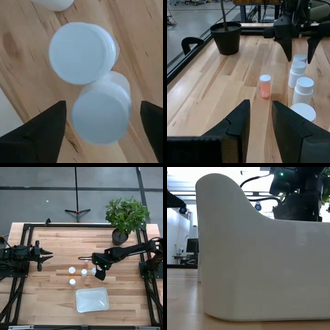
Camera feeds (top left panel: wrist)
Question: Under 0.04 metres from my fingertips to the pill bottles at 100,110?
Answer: yes

